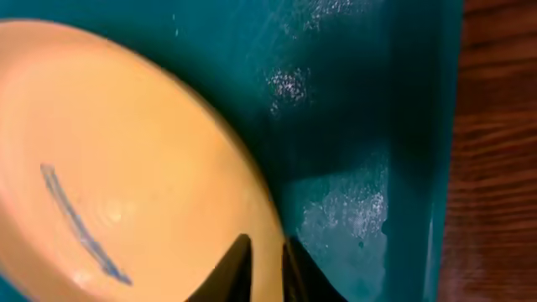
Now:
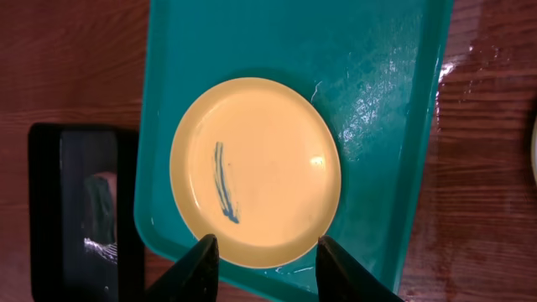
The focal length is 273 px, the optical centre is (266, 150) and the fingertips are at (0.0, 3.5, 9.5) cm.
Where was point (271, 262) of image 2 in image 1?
out of view
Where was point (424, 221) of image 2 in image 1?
[457, 244]
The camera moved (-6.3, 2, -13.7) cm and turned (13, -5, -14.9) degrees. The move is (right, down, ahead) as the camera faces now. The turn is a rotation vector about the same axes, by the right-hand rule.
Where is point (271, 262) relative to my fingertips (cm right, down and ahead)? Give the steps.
Same point in image 1: out of view, so can't triangulate
Depth by eye ≈ 26.6 cm
Right of the camera = (x − centre x) × depth ÷ focal length = (271 − 266) × 26.6 ÷ 273 = 0.5 cm
Down from the camera = (y − centre y) × depth ÷ focal length = (262 − 150) × 26.6 ÷ 273 = 10.9 cm
From the fingertips = (right, down, depth) − fingertips = (0.5, 10.9, 26.6) − (0.0, 3.5, 9.5) = (0.5, 7.4, 17.1) cm
Would the fingertips close on that exact spot? no
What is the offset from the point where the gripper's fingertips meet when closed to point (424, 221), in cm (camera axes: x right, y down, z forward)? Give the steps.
Same point in image 1: (457, 244)
Lens distortion: small
With the camera's turn undone = (457, 244) rotated by (-13, 5, 14.9) degrees = (479, 393)
Parallax in y = 393 − 221 = 172 px
Pixels from centre = 393 − 150 = 243 px
Depth = (focal length × move down − pixels from centre × move ahead) ÷ parallax = (273 × 2 − 243 × (-13.7)) ÷ 172 = (546 − (-3329.1)) ÷ 172 = 3875.1 ÷ 172 = 22.5 cm
Right of the camera = (x − centre x) × depth ÷ focal length = (424 − 266) × 22.5 ÷ 273 = 13.0 cm
Down from the camera = (y − centre y) × depth ÷ focal length = (221 − 150) × 22.5 ÷ 273 = 5.9 cm
From the fingertips = (right, down, depth) − fingertips = (13.0, 5.9, 22.5) − (0.0, 3.5, 9.5) = (13.0, 2.4, 13.0) cm
Would the fingertips close on that exact spot? no
